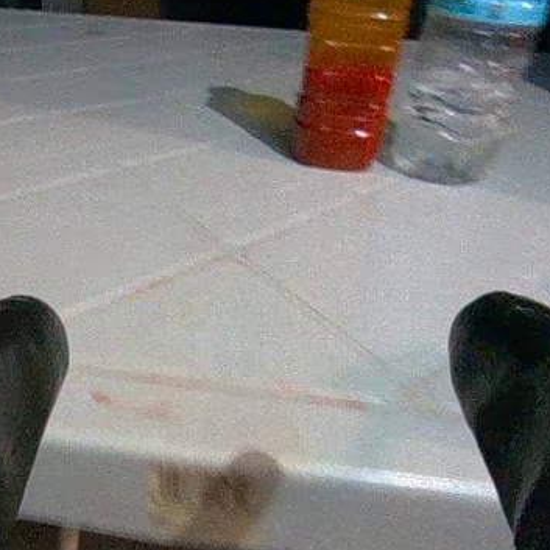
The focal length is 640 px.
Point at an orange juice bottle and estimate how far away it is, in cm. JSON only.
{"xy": [354, 45], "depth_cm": 34.2}
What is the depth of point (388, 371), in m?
0.21
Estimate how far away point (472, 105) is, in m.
0.35
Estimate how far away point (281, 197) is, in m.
0.33
